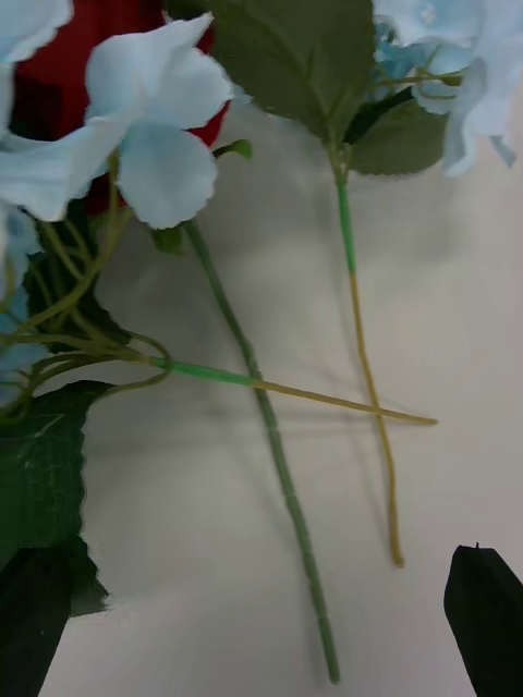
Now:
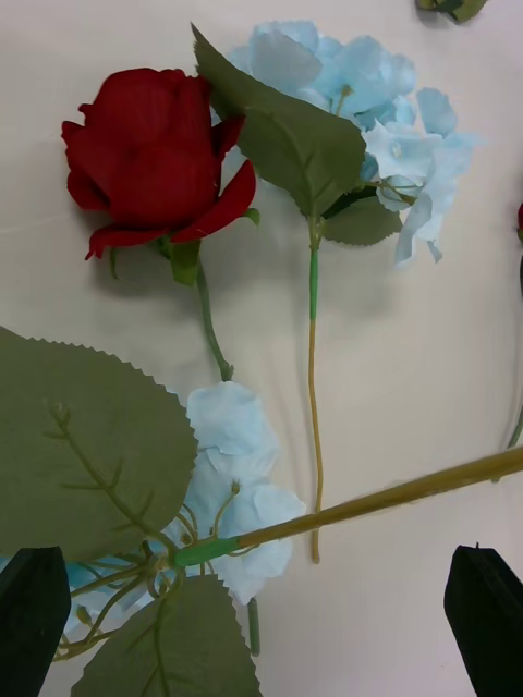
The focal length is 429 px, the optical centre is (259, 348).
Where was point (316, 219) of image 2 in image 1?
[337, 145]
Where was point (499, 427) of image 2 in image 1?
out of view
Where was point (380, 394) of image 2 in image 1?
[458, 355]
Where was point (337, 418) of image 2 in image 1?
[404, 391]
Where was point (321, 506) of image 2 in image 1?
[397, 500]
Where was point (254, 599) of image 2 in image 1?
[326, 618]
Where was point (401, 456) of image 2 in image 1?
[495, 428]
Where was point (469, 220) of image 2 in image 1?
out of view
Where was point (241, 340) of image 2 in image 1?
[268, 312]
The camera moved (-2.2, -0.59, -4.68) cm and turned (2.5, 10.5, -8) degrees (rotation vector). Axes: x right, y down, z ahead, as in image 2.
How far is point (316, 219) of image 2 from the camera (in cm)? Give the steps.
Same point in image 1: (337, 145)
Lens distortion: small
With the camera's turn undone = (337, 145) rotated by (-2.5, -10.5, 8) degrees = (282, 178)
Parallax in y = 178 - 219 = -41 px
Pixels from centre = 178 - 348 = -170 px
Depth = (focal length × move down - pixels from centre × move ahead) / parallax = (429 × (-0.59) - (-170) × (-4.68)) / (-41) = (-253.11 - 795.6) / (-41) = -1048.71 / (-41) = 25.6 cm
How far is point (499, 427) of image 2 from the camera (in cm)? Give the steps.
Same point in image 1: out of view, so can't triangulate
Depth by eye ≈ 39.4 cm
